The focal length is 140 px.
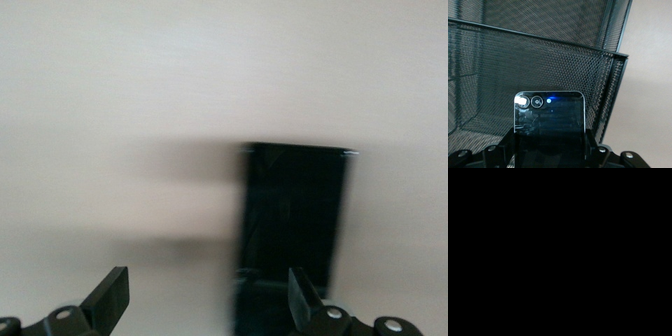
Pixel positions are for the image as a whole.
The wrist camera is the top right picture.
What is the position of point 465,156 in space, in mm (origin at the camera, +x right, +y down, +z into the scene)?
(-71, 53, 100)

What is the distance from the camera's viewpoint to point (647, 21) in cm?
27.3

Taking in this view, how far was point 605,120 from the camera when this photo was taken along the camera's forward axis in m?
0.178

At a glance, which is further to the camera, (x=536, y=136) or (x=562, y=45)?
(x=562, y=45)

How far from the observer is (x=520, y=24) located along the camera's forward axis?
0.272 meters

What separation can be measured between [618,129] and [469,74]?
0.355 meters

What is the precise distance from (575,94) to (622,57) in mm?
68

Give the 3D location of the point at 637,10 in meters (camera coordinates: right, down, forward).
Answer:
(0.154, -0.148, 0.268)

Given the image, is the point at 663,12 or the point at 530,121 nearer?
the point at 530,121

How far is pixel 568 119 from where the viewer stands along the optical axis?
14.0 cm

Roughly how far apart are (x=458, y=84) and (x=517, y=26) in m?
0.155

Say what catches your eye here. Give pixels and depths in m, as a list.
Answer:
- small black phone (548, 113): 0.140 m

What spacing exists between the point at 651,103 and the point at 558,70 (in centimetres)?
23.0

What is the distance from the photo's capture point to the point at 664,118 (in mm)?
324

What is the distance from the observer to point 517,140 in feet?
0.452

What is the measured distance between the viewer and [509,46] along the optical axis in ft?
0.913

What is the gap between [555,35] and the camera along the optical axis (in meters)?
0.277

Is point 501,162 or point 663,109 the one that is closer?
point 501,162
